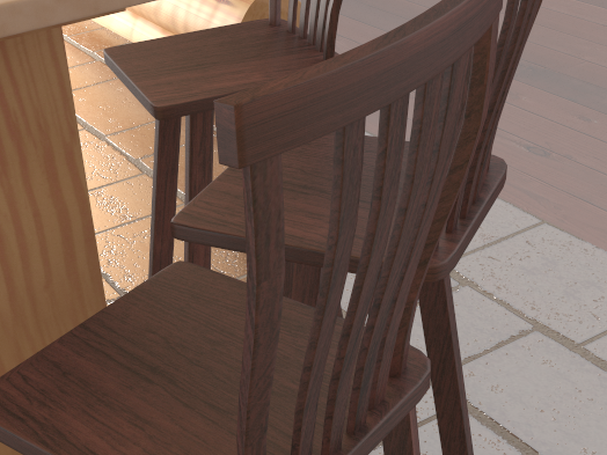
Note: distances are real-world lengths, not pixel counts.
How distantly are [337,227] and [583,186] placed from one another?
2.76 metres

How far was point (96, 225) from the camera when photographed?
3.34 meters

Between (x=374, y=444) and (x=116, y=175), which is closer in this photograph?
(x=374, y=444)

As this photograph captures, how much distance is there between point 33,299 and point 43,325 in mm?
60

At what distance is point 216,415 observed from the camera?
1.13 m

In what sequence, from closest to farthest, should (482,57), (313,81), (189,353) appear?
(313,81) → (482,57) → (189,353)

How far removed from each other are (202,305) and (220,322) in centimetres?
5

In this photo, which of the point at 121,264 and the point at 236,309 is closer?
the point at 236,309

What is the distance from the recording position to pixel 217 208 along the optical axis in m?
1.57

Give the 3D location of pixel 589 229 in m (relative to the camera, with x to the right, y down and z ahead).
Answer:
(0.86, 0.01, 3.20)

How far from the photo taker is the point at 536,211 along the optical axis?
3310mm

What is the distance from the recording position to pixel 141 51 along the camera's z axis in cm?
221

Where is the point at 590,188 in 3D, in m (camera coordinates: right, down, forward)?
(0.93, -0.13, 3.43)

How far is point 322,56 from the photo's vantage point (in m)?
2.14

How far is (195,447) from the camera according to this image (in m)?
1.09

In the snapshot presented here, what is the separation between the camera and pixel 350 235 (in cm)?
86

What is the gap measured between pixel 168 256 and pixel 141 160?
54.4 inches

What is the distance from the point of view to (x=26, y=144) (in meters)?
1.62

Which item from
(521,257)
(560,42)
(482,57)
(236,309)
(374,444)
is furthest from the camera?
(560,42)

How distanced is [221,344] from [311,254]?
9.9 inches

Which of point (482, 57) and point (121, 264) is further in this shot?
point (121, 264)

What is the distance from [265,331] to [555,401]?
180 cm

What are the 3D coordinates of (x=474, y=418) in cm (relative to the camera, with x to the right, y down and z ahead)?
(40, 45, 243)
